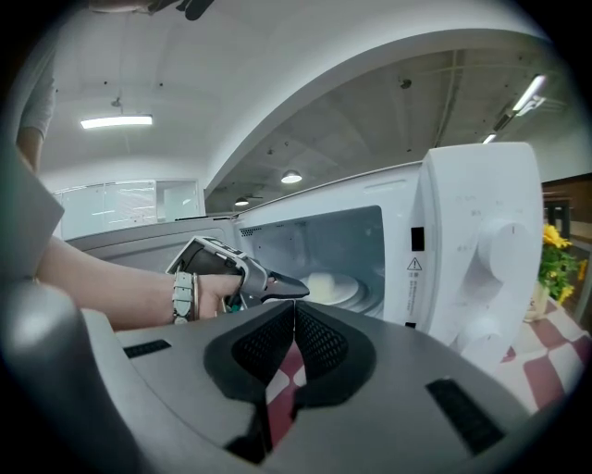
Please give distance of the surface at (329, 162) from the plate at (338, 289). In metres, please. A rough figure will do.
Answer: 5.2 meters
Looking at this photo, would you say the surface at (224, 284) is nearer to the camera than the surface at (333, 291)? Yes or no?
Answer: yes
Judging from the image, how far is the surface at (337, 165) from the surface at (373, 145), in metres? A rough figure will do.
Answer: 1.6 meters
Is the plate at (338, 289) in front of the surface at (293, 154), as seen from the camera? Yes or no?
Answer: yes
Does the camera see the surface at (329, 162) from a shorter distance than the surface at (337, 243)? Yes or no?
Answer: no
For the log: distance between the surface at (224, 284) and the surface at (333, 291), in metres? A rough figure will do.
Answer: 0.2 meters
